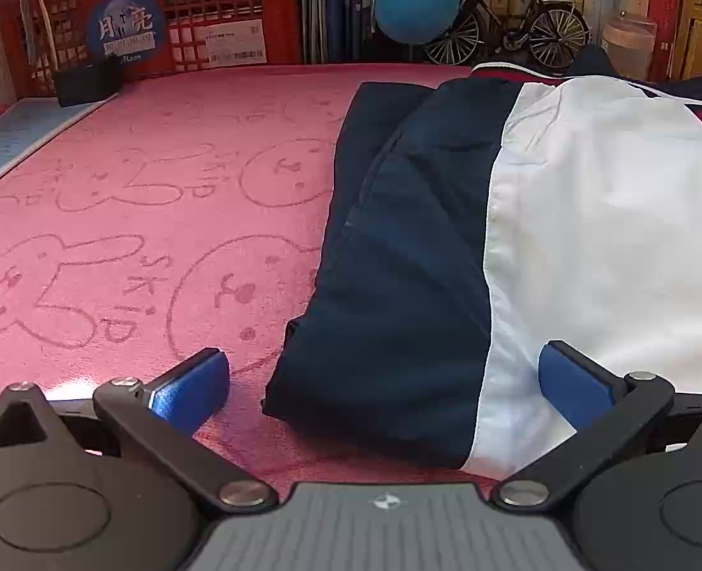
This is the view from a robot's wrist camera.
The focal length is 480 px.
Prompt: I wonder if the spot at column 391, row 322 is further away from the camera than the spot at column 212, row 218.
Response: Nope

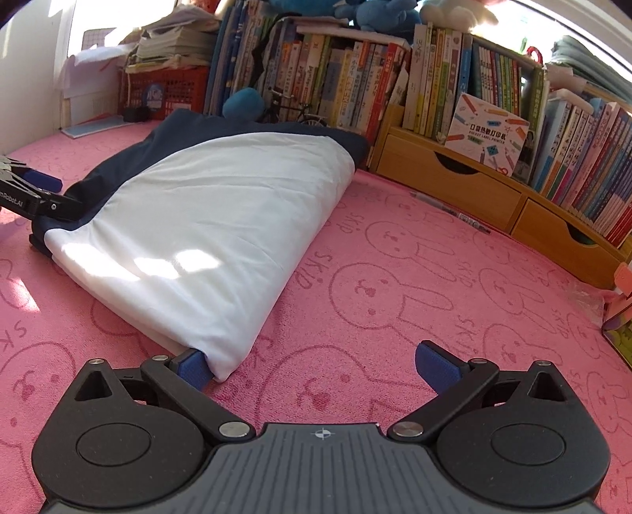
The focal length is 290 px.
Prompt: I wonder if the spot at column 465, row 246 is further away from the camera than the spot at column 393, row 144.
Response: Nope

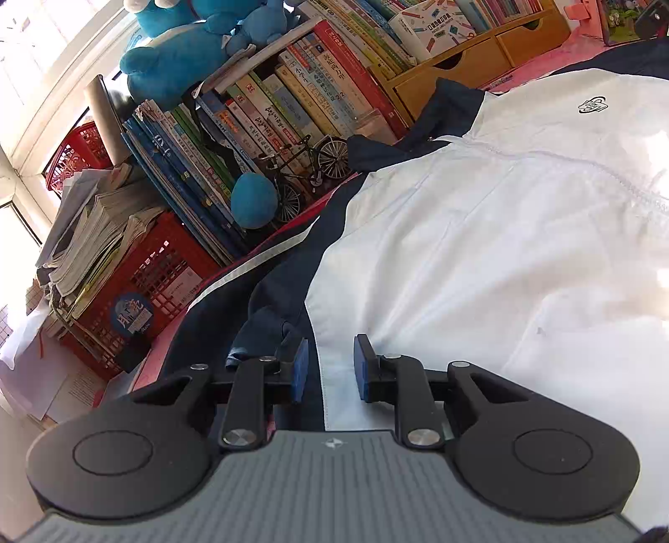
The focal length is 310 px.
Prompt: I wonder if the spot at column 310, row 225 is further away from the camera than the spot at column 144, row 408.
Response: Yep

